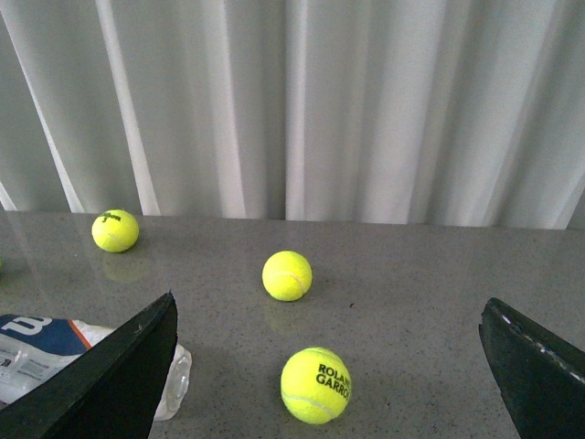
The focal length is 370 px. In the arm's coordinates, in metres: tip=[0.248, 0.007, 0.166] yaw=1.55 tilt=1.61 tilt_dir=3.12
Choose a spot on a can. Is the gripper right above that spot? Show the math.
Can: pixel (32, 351)
Spot straight below the gripper: below the image
Error right in the image ≈ -0.238 m
Error up in the image ≈ 0.143 m
Image right, in the arm's axes = (cos(yaw), sin(yaw)) = (cos(1.55), sin(1.55)) = (0.021, 1.000)
Image up, in the arm's axes = (-sin(yaw), cos(yaw)) = (-1.000, 0.021)
Move = error right × image right + error up × image up = -0.238 × (0.021, 1.000) + 0.143 × (-1.000, 0.021) = (-0.148, -0.235) m
New position = tip + move = (0.248, 0.007) + (-0.148, -0.235) = (0.100, -0.228) m
Length of the move = √((-0.148)² + (-0.235)²) = 0.278 m
Lined up (within 0.02 m)? 0.278 ≥ 0.02, so no
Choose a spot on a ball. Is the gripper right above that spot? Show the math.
Ball: pixel (315, 385)
Spot straight below the gripper: below the image
Error right in the image ≈ 0.006 m
Error up in the image ≈ 0.145 m
Image right, in the arm's axes = (cos(yaw), sin(yaw)) = (cos(1.55), sin(1.55)) = (0.021, 1.000)
Image up, in the arm's axes = (-sin(yaw), cos(yaw)) = (-1.000, 0.021)
Move = error right × image right + error up × image up = 0.006 × (0.021, 1.000) + 0.145 × (-1.000, 0.021) = (-0.145, 0.009) m
New position = tip + move = (0.248, 0.007) + (-0.145, 0.009) = (0.103, 0.016) m
Length of the move = √((-0.145)² + 0.009²) = 0.145 m
Lined up (within 0.02 m)? 0.145 ≥ 0.02, so no
